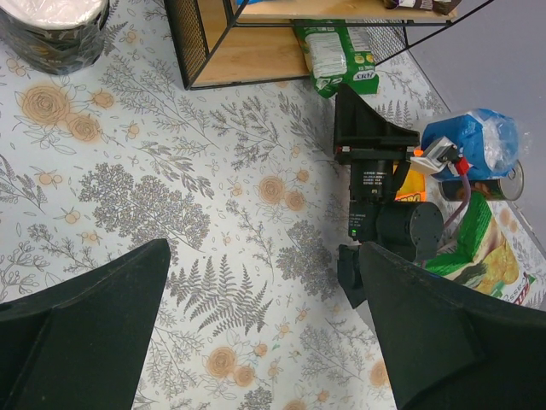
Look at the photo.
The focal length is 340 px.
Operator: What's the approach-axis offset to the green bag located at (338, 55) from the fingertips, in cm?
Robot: 38.2 cm
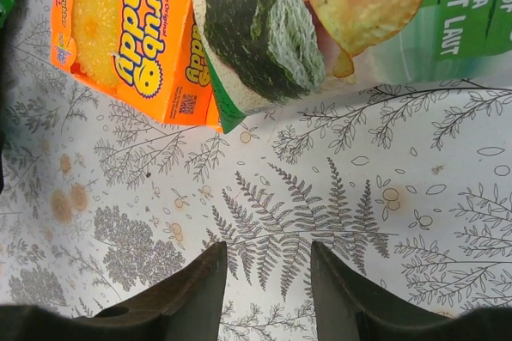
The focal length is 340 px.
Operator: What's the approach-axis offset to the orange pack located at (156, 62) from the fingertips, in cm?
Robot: 12.4 cm
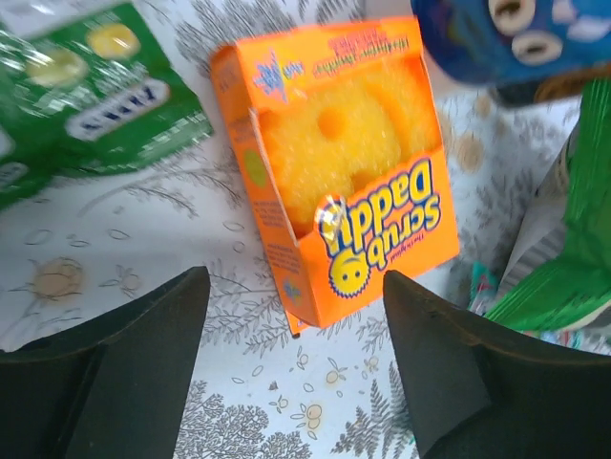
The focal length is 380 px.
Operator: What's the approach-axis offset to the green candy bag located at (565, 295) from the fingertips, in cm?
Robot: 3.6 cm
